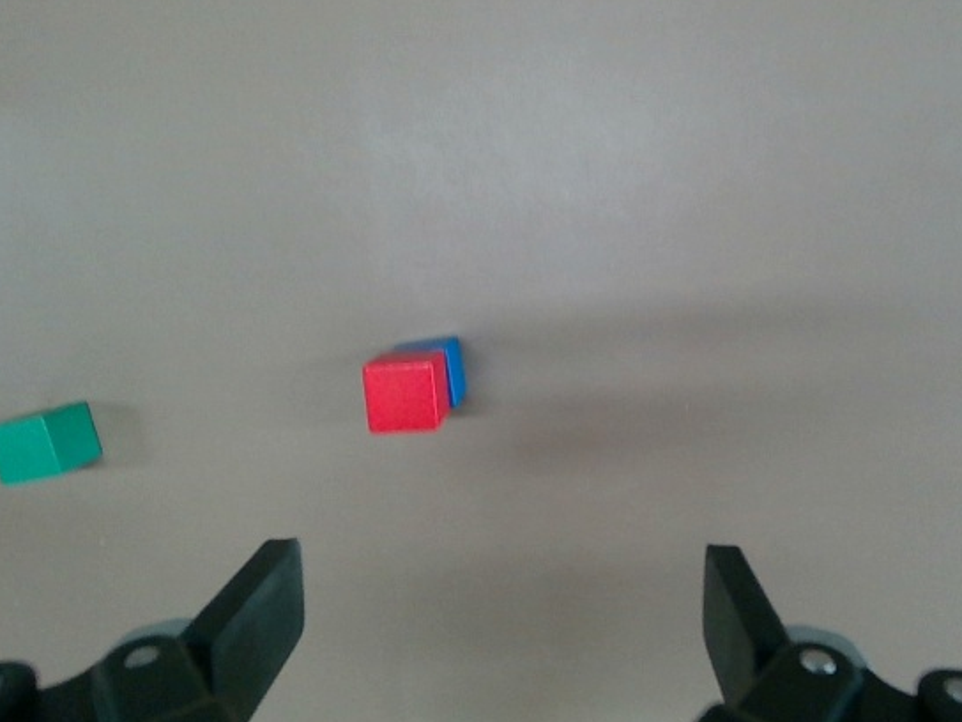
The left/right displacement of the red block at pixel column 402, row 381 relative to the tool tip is 9 cm left.
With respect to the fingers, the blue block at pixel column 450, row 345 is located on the left.
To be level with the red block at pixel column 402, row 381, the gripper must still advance 30 cm.
